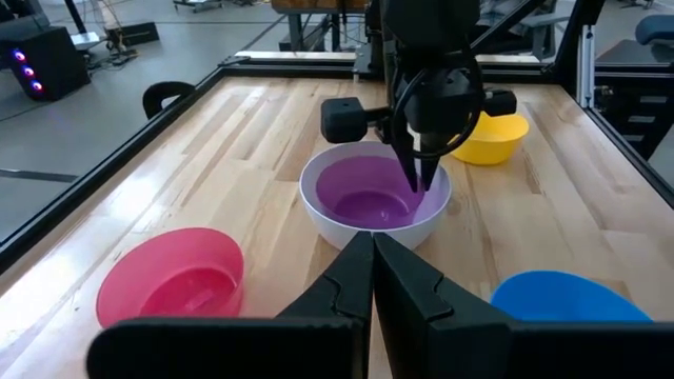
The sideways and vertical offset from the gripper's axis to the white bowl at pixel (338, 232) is 12 millimetres left and 98 millimetres down.
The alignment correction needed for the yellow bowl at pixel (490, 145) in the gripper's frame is 192 millimetres right and 42 millimetres down.
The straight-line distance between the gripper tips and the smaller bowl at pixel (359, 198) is 331 millimetres.
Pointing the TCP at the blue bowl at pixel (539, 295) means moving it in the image down.
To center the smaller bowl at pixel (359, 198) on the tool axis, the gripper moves 15 millimetres right and 101 millimetres down.
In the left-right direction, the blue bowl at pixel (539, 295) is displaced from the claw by 162 millimetres right.
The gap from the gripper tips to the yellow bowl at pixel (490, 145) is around 408 millimetres.
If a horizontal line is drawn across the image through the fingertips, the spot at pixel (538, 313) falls below it.
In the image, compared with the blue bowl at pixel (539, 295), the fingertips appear higher.
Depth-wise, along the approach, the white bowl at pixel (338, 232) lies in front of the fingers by 210 millimetres.
